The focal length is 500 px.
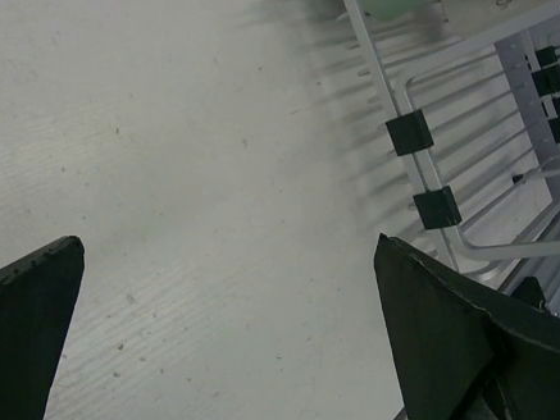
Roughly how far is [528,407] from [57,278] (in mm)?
108

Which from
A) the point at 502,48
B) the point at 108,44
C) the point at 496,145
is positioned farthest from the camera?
the point at 502,48

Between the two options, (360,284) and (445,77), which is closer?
(360,284)

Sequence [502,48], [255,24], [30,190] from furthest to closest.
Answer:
1. [502,48]
2. [255,24]
3. [30,190]

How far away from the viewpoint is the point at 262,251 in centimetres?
37.7

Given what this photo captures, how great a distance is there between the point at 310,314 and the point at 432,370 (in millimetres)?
296

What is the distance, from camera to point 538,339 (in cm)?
7.8

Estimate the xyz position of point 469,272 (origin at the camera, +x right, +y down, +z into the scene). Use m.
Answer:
(0.154, 0.050, 0.418)

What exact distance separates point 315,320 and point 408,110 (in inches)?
7.02

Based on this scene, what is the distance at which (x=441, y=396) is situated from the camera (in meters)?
0.104

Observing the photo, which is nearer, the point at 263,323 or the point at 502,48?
the point at 263,323

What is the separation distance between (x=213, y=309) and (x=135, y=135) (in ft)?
0.423

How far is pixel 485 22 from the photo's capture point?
18.26 inches

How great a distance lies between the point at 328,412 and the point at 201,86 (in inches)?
10.59

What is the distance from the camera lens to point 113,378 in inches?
11.55

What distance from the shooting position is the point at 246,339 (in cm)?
35.7

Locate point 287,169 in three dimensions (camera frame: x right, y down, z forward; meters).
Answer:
(0.006, -0.033, 0.405)

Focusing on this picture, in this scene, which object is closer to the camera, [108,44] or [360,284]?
[108,44]

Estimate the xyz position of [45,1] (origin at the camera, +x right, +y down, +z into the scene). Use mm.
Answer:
(-145, -129, 294)

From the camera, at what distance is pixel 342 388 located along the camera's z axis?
410 mm

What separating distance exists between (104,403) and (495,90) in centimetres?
59.3

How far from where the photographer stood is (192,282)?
336mm

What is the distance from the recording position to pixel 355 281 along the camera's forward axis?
1.435 ft
